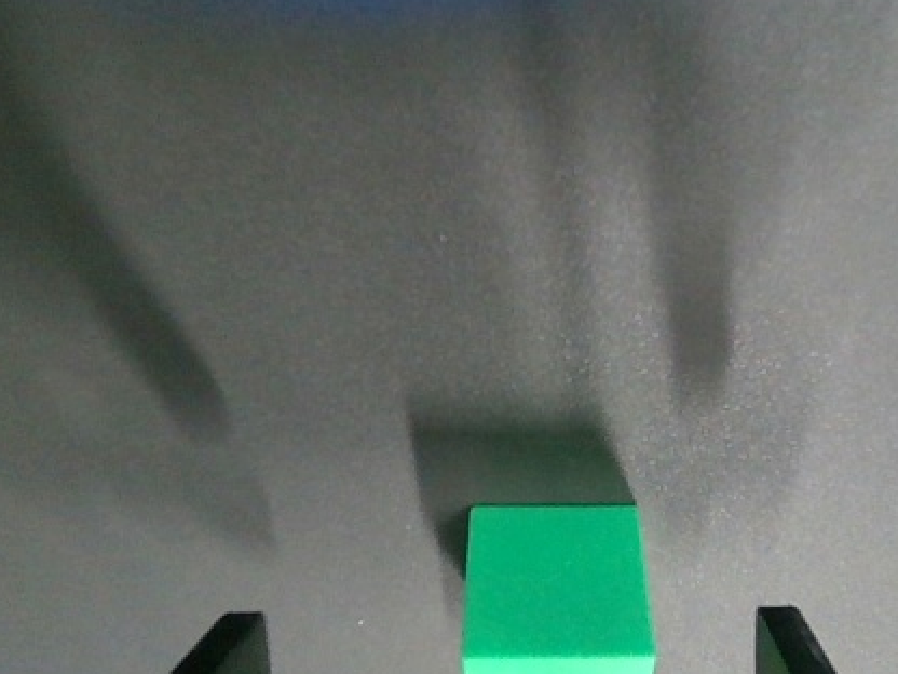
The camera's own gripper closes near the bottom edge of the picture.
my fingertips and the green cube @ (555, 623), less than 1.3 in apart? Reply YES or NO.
YES
